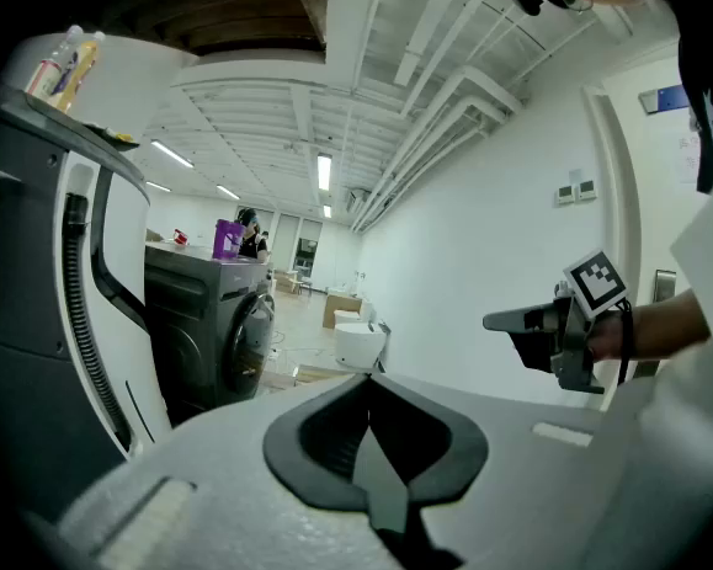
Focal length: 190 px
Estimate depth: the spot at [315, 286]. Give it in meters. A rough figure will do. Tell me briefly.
Depth: 4.9 m.
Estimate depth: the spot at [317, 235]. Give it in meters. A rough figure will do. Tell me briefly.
About 4.9 m from the camera.
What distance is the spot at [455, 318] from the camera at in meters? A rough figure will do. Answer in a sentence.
The camera is 1.3 m from the spot at [455, 318].
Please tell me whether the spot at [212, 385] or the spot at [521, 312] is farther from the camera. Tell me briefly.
The spot at [212, 385], by depth.
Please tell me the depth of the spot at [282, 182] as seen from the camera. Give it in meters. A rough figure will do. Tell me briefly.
Looks like 4.0 m.
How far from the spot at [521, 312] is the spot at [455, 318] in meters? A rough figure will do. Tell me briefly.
Just about 1.2 m.
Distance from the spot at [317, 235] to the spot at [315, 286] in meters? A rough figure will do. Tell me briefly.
Approximately 1.4 m.
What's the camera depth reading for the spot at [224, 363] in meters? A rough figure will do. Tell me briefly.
Roughly 0.6 m from the viewpoint.
